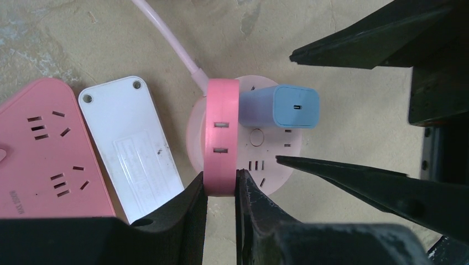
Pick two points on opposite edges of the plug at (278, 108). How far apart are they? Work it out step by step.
Physical span ≈ 2.6 cm
Edges: (278, 126), (279, 84)
Apparent span = √((279 − 278)² + (126 − 84)²) = 42 px
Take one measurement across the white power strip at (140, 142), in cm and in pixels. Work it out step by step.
Physical span ≈ 4.9 cm
Edges: (102, 158), (164, 133)
Apparent span = √((164 − 102)² + (158 − 133)²) = 67 px
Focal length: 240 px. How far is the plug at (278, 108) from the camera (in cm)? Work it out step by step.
Distance = focal length × physical span ÷ apparent span = 240 × 2.6 ÷ 42 = 14.9 cm
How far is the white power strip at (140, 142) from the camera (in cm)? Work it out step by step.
Distance = focal length × physical span ÷ apparent span = 240 × 4.9 ÷ 67 = 17.6 cm
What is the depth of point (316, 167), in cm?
13.0
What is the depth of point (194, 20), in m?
0.213
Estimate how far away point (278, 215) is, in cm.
8.7
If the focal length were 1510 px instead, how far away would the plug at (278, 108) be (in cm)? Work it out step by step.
Distance = focal length × physical span ÷ apparent span = 1510 × 2.6 ÷ 42 = 93.5 cm
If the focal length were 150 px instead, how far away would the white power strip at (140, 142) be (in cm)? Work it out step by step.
Distance = focal length × physical span ÷ apparent span = 150 × 4.9 ÷ 67 = 11.0 cm
